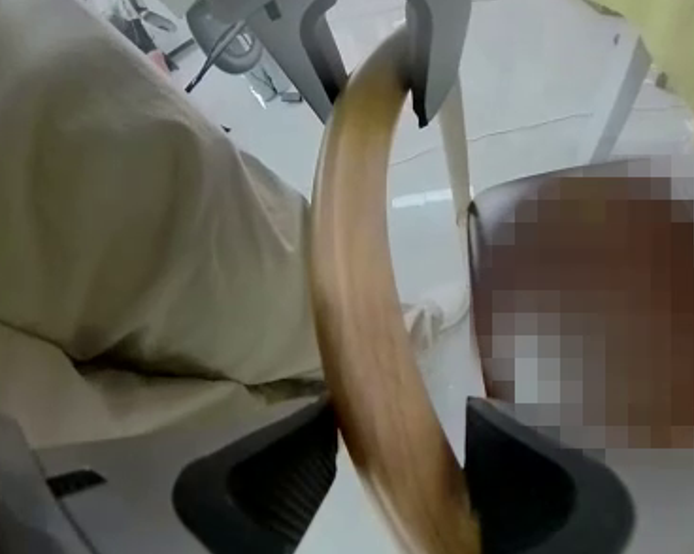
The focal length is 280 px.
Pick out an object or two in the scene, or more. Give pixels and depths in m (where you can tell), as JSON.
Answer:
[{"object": "curved wooden back rail", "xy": [351, 251], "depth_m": 0.102}, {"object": "brown chair seat", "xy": [564, 213]}]

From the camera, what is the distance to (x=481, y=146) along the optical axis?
34.77 inches

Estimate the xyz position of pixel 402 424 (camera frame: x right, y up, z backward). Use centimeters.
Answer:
(1.7, -4.8, -8.6)

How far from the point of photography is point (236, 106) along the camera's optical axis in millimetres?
1710

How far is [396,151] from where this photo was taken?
103.5 cm

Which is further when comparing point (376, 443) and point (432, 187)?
point (432, 187)

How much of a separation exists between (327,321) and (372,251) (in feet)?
0.097

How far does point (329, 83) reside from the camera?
0.153 metres

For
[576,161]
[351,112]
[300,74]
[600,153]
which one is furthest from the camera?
[576,161]

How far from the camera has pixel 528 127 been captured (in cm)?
83.2

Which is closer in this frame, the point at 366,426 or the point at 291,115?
the point at 366,426

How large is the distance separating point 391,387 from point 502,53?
161.4cm

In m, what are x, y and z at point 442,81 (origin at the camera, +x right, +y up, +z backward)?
(0.050, 0.110, -0.134)

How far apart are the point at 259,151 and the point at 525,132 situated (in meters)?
1.227

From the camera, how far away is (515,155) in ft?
2.690

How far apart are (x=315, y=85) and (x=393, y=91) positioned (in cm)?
4.9

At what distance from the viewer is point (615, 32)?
2.657 ft

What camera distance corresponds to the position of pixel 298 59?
0.453 ft
